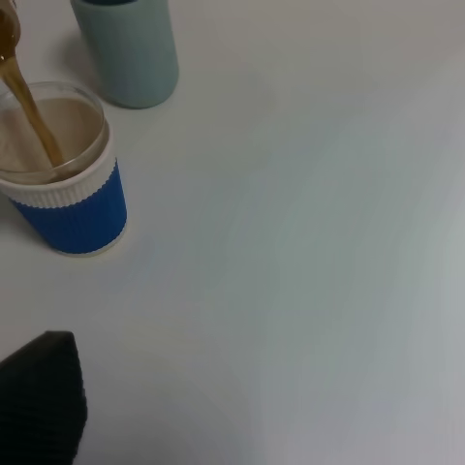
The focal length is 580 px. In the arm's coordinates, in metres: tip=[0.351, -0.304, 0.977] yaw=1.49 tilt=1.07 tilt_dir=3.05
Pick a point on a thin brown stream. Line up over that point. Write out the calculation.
Thin brown stream: at (28, 112)
Spot straight below the gripper: below the picture
Gap right in the picture ≈ -0.149 m
Gap up in the picture ≈ 0.197 m
Picture right, in the arm's axes = (cos(yaw), sin(yaw)) = (cos(1.49), sin(1.49)) = (0.081, 0.997)
Picture up, in the arm's axes = (-sin(yaw), cos(yaw)) = (-0.997, 0.081)
Move = gap right × picture right + gap up × picture up = -0.149 × (0.081, 0.997) + 0.197 × (-0.997, 0.081) = (-0.208, -0.133) m
Target = tip + move = (0.351, -0.304) + (-0.208, -0.133) = (0.143, -0.437) m
Length of the move = √((-0.208)² + (-0.133)²) = 0.247 m
Lined up already (within 0.02 m)? 0.247 ≥ 0.02, so no
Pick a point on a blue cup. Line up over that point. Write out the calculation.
Blue cup: at (72, 209)
Spot straight below the gripper: below the picture
Gap right in the picture ≈ -0.134 m
Gap up in the picture ≈ 0.173 m
Picture right, in the arm's axes = (cos(yaw), sin(yaw)) = (cos(1.49), sin(1.49)) = (0.081, 0.997)
Picture up, in the arm's axes = (-sin(yaw), cos(yaw)) = (-0.997, 0.081)
Move = gap right × picture right + gap up × picture up = -0.134 × (0.081, 0.997) + 0.173 × (-0.997, 0.081) = (-0.183, -0.120) m
Target = tip + move = (0.351, -0.304) + (-0.183, -0.120) = (0.168, -0.424) m
Length of the move = √((-0.183)² + (-0.120)²) = 0.219 m
Lined up already (within 0.02 m)? 0.219 ≥ 0.02, so no
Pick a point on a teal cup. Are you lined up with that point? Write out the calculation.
Teal cup: at (128, 54)
Spot straight below the gripper: below the picture
Gap right in the picture ≈ -0.125 m
Gap up in the picture ≈ 0.309 m
Picture right, in the arm's axes = (cos(yaw), sin(yaw)) = (cos(1.49), sin(1.49)) = (0.081, 0.997)
Picture up, in the arm's axes = (-sin(yaw), cos(yaw)) = (-0.997, 0.081)
Move = gap right × picture right + gap up × picture up = -0.125 × (0.081, 0.997) + 0.309 × (-0.997, 0.081) = (-0.318, -0.100) m
Target = tip + move = (0.351, -0.304) + (-0.318, -0.100) = (0.033, -0.404) m
Length of the move = √((-0.318)² + (-0.100)²) = 0.333 m
Lined up (within 0.02 m)? 0.333 ≥ 0.02, so no
